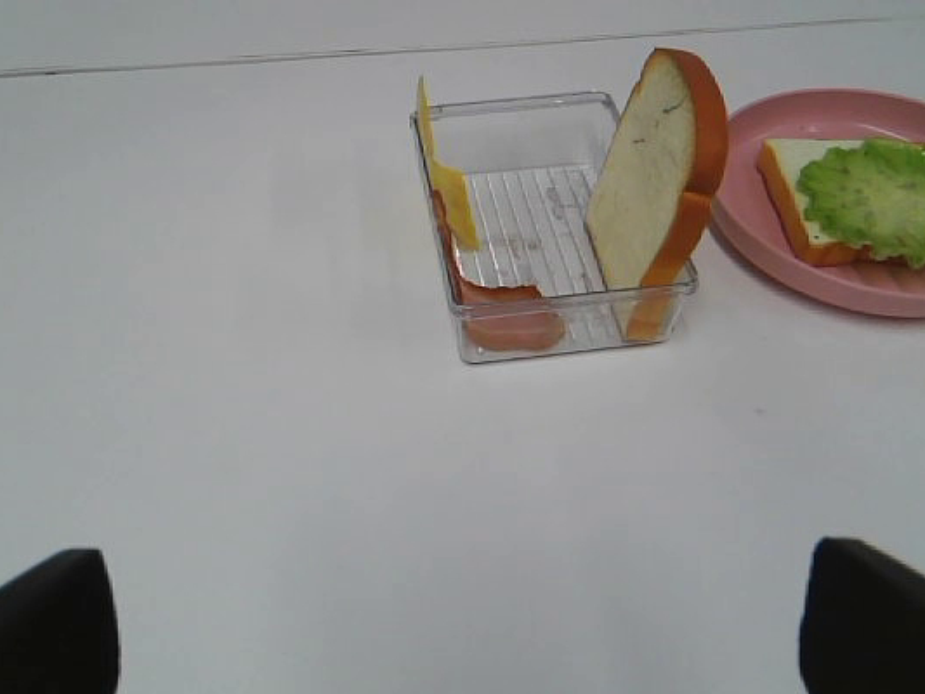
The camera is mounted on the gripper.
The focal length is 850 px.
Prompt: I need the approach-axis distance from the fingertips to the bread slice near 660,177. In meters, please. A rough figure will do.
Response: 0.35 meters in the pointing direction.

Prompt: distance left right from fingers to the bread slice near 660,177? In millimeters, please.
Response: Best guess: 109 millimeters right.

